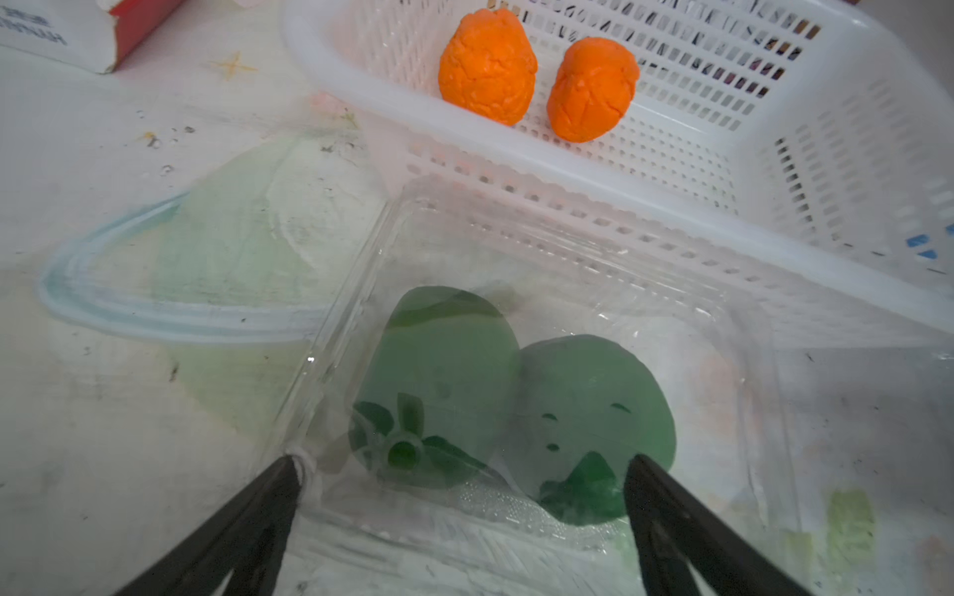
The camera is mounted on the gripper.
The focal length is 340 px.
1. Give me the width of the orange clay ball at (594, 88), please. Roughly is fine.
52 millimeters
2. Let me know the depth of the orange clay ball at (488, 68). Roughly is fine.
201 millimeters
